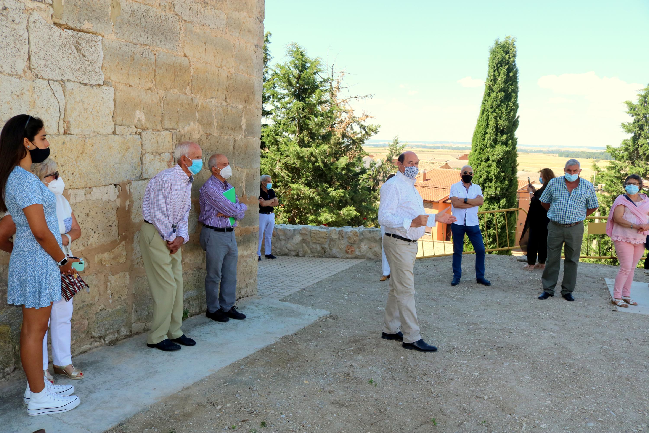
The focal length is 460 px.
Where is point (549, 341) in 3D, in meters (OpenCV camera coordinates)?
(2.26, 1.25, 4.64)

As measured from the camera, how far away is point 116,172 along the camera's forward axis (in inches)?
158

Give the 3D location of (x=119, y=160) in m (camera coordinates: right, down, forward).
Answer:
(-1.78, -0.49, 4.03)

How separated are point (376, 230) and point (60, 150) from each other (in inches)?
246

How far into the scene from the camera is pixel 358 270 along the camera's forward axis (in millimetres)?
8016

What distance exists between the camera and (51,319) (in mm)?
3291

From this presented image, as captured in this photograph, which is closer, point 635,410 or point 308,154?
point 635,410

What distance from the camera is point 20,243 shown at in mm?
2848

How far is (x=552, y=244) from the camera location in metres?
6.16

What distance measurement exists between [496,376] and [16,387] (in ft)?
12.0

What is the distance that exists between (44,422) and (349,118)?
23.9m

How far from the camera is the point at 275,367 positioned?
3887 millimetres

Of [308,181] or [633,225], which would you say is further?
[308,181]

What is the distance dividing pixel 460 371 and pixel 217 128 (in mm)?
3446

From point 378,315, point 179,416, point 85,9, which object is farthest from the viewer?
point 378,315

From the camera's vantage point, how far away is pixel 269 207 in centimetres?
865

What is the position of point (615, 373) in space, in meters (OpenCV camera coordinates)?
(2.50, 1.34, 3.97)

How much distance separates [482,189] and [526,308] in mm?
15340

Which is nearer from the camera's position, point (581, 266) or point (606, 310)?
point (606, 310)

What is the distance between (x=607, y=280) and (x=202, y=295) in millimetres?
6094

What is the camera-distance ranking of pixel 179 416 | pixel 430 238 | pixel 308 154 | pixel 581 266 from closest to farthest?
pixel 179 416
pixel 581 266
pixel 308 154
pixel 430 238

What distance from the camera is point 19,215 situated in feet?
9.16

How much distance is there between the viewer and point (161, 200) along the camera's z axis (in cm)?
390
